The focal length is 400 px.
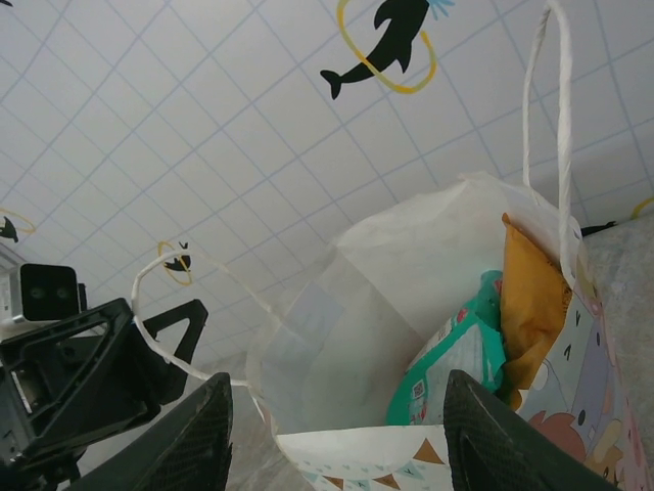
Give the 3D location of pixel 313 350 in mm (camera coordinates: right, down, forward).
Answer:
(-13, 79, 302)

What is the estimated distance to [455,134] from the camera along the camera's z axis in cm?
48.3

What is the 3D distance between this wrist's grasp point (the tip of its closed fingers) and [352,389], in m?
0.236

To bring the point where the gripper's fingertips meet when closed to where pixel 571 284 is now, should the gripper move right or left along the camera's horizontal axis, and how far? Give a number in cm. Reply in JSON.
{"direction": "right", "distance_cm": 9.4}

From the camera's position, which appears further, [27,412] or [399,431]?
[27,412]

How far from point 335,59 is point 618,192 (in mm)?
378

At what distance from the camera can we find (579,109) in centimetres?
43.5

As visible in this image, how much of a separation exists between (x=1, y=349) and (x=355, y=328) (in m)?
0.234

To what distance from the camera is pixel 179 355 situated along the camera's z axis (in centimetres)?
27.9

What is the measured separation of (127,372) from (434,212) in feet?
0.768

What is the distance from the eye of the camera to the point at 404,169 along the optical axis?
0.527 meters

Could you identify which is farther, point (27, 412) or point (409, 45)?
point (409, 45)

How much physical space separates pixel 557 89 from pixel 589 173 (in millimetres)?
116

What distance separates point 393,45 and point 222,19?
0.200 meters

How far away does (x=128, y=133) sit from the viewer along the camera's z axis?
0.585m

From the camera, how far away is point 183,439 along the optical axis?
0.217ft

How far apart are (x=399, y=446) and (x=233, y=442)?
1.910ft

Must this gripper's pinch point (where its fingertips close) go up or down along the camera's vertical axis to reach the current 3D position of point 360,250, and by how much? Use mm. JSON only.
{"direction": "up", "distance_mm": 32}

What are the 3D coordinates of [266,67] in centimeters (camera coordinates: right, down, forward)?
(-7.8, -21.6, 48.2)

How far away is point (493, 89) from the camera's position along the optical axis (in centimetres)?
44.1

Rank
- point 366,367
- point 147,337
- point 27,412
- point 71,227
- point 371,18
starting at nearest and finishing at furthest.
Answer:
1. point 27,412
2. point 147,337
3. point 366,367
4. point 371,18
5. point 71,227

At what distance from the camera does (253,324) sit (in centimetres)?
81.6

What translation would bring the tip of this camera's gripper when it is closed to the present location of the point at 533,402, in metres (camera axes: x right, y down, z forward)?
(0.069, 0.020, 0.043)

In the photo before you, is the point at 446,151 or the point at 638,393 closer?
the point at 638,393

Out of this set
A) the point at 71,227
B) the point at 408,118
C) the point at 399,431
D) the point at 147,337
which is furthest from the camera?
the point at 71,227

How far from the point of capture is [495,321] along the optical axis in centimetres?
24.2

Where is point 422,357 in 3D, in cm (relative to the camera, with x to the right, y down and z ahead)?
(7.0, 8.5, 30.6)
